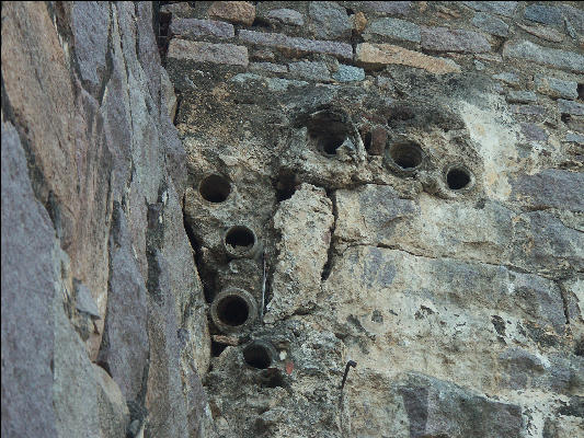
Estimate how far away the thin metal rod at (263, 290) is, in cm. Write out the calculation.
Opposite edges: (264, 252), (262, 319)
Real span ≈ 19.9 cm
Apparent span = √((264 - 262)² + (319 - 252)²) = 67 px
Focal length ≈ 1060 px
Depth = focal length · real span / apparent span = 1060 · 19.9 / 67 = 314.8 cm
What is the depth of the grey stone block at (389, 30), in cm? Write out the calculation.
Opposite edges: (367, 24), (420, 33)
Real span ≈ 20.7 cm
Apparent span = √((420 - 367)² + (33 - 24)²) = 54 px
Depth = focal length · real span / apparent span = 1060 · 20.7 / 54 = 406.3 cm
